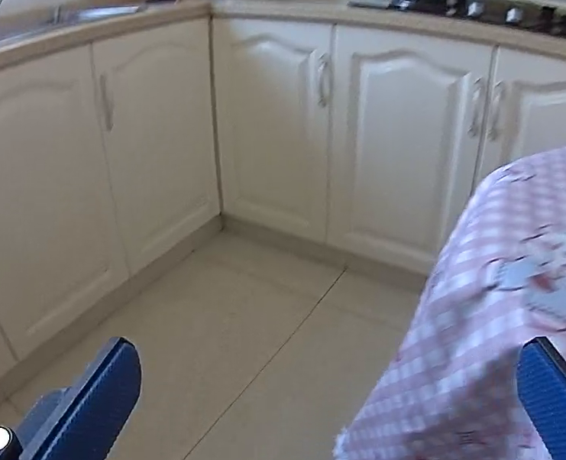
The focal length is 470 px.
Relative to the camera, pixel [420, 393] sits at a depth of thirty-seven centimetres.
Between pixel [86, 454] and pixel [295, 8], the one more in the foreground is pixel [86, 454].
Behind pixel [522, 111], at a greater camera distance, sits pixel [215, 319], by thirty-five centimetres.
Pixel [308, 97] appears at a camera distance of one hundred twenty-five centimetres.
